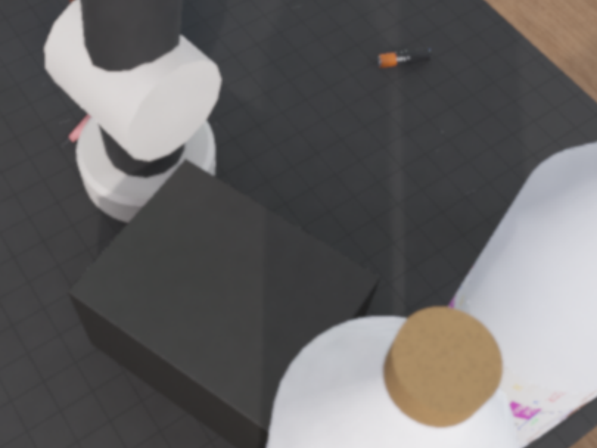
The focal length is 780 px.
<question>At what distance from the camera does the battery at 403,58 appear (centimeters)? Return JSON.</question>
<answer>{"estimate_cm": 66.0}</answer>
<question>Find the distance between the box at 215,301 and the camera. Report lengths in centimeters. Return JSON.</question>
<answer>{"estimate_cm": 45.2}</answer>
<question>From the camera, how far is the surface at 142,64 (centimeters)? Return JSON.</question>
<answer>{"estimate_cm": 45.4}</answer>
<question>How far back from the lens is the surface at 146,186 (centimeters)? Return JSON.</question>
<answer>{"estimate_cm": 55.1}</answer>
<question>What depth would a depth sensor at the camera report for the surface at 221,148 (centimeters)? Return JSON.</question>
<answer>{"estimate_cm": 61.4}</answer>
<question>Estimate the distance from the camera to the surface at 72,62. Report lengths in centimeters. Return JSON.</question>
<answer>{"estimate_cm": 47.2}</answer>
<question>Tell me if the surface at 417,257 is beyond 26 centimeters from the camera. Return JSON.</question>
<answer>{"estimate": true}</answer>
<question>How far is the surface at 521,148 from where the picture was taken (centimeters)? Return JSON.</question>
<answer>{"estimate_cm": 63.4}</answer>
